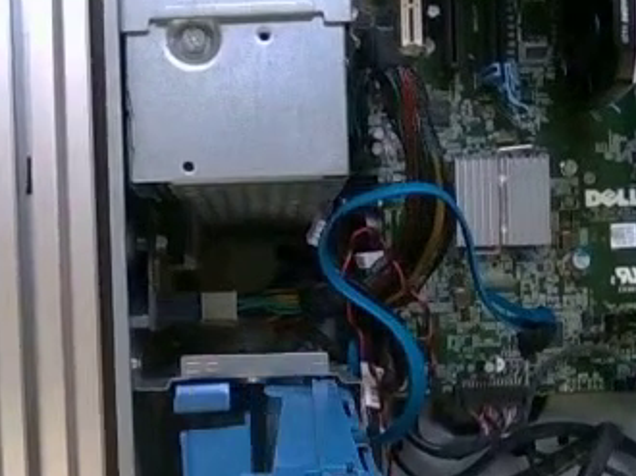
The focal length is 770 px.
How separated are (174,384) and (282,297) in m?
0.088

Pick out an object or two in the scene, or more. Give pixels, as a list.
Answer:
- blue cable [342,268]

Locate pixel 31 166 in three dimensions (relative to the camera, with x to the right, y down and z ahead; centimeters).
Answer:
(-14.4, -3.6, 38.0)

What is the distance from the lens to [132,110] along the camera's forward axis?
21.9 cm

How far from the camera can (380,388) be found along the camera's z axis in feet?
1.003

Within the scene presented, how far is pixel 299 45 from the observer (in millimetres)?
225

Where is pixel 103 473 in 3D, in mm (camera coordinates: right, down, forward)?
(-109, 119, 368)

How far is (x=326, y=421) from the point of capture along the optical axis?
0.622 ft

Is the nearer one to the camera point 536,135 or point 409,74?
point 409,74

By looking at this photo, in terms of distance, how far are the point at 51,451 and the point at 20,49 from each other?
0.668ft

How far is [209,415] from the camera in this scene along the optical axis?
22.2 cm

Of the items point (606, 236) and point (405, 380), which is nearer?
point (405, 380)

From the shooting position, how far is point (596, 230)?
376 mm

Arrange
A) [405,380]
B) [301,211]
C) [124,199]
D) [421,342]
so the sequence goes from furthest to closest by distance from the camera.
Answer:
[421,342], [405,380], [301,211], [124,199]

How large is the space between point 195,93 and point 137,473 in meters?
0.112

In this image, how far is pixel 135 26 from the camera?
219 millimetres

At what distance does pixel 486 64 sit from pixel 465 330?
12.5cm

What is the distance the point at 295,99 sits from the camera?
22.3 cm
